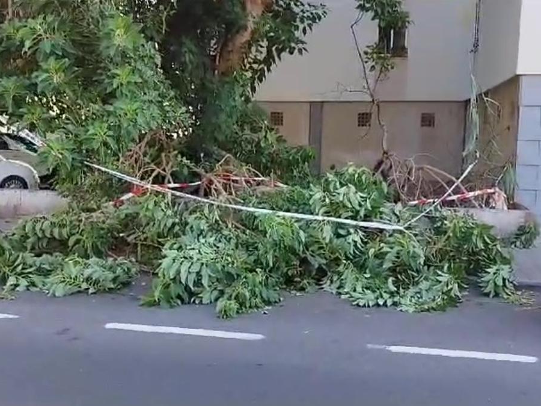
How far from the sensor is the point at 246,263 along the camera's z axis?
7.13 metres

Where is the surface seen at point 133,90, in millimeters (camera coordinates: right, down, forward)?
(-1360, -1118, 6783)

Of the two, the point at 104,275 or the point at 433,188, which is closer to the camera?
the point at 104,275

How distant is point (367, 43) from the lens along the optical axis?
56.0 feet

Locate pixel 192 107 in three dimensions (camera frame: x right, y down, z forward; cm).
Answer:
(-106, -131, 935)

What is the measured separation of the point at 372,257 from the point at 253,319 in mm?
1692

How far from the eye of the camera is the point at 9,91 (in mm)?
6687

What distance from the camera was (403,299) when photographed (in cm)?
701

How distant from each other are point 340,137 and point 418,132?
6.38 feet

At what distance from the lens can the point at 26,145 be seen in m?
9.17

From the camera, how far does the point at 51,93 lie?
267 inches

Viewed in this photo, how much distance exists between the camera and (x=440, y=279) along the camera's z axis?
7241 millimetres

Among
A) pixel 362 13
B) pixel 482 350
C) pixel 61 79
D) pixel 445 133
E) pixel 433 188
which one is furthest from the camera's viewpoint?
pixel 445 133

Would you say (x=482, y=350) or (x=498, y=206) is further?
(x=498, y=206)

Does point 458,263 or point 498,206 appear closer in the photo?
point 458,263

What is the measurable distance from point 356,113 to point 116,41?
11675mm

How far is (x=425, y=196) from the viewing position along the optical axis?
9681 millimetres

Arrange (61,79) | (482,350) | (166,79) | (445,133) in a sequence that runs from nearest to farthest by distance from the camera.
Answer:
(482,350), (61,79), (166,79), (445,133)

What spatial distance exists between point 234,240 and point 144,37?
2488mm

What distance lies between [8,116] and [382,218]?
4.25 m

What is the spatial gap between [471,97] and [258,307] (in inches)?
345

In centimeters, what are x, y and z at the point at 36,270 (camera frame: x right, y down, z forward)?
(-257, 74, 746)

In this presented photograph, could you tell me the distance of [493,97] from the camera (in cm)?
1448
